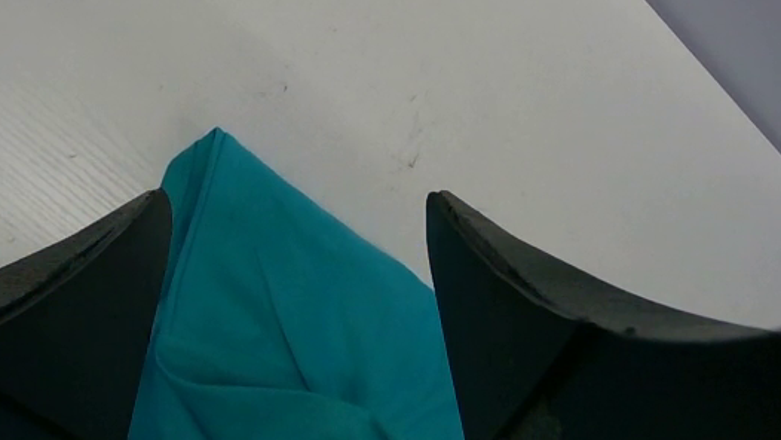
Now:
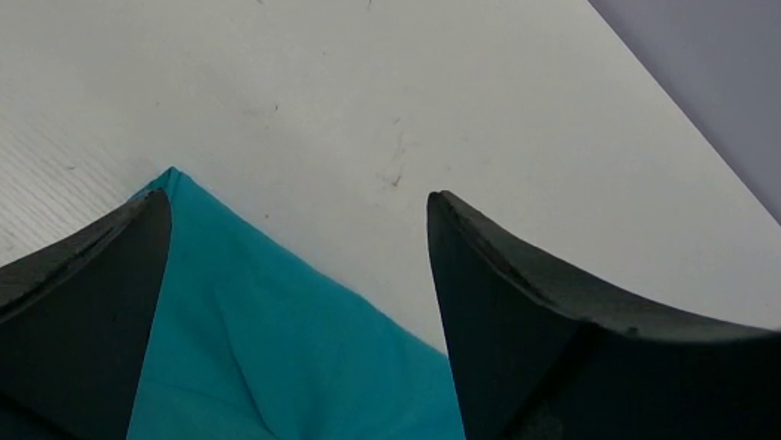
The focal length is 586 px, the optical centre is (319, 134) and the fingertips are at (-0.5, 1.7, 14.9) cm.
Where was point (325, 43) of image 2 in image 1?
[339, 16]
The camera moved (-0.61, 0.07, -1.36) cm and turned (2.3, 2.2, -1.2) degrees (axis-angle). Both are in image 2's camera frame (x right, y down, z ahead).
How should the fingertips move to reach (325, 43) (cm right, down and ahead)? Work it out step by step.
Same point in image 1: (339, 16)
Lens distortion: small
Corrected for the turn = (339, 16) rotated by (-2.3, -2.2, 1.2) degrees = (319, 41)
Disparity in x = 319 − 325 = -6 px, too small to triangulate
Depth ≈ 39.8 cm
Right of the camera = (x − centre x) × depth ÷ focal length = (325 − 319) × 39.8 ÷ 586 = 0.4 cm
Down from the camera = (y − centre y) × depth ÷ focal length = (43 − 134) × 39.8 ÷ 586 = -6.2 cm
Offset = (right, down, depth) − fingertips = (0.4, -6.2, 39.8) − (-0.5, 1.7, 14.9) = (0.9, -7.9, 24.9) cm
Would closing now pinch that exact spot? no
